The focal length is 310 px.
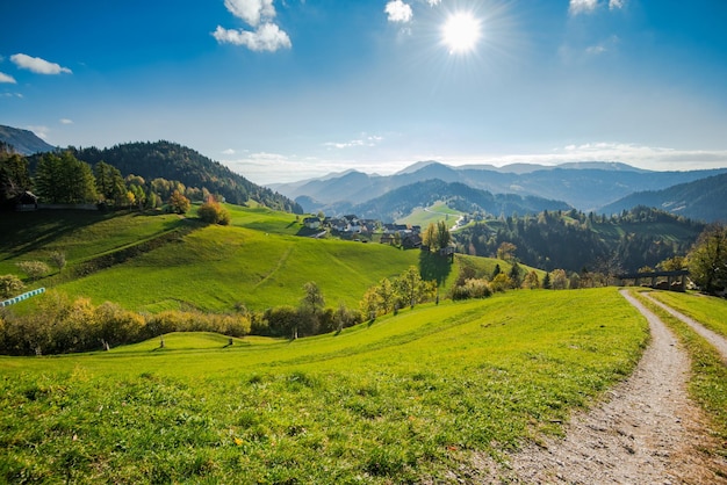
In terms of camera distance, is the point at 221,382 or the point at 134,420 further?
the point at 221,382

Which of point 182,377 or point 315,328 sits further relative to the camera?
point 315,328

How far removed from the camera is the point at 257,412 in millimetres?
12562

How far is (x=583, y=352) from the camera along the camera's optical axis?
73.6ft

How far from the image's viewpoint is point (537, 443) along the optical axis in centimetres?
1159

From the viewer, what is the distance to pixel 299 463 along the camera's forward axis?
30.9 ft

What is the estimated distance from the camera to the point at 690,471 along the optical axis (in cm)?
1066

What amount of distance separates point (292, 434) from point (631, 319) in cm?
3716

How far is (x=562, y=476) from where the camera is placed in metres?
10.0

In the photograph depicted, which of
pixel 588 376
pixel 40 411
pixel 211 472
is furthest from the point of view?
pixel 588 376

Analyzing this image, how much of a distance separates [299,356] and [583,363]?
87.9 feet

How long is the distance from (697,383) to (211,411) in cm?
2583

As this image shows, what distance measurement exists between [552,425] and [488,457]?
4.18 meters

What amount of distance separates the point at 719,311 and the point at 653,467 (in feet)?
164

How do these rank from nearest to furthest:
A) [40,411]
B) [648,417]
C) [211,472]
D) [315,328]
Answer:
[211,472] → [40,411] → [648,417] → [315,328]

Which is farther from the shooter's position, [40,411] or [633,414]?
[633,414]

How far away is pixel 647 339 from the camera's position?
26.4m

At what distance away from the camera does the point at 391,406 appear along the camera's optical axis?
1382cm

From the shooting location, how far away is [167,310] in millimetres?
76438

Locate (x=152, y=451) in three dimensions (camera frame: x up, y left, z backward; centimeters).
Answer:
(-615, 618, -919)

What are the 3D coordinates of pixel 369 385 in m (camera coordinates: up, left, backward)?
(-7.28, -0.32, -15.89)

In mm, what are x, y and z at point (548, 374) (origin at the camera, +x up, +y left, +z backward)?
(-7561, -10625, -17969)

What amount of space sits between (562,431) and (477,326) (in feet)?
98.7
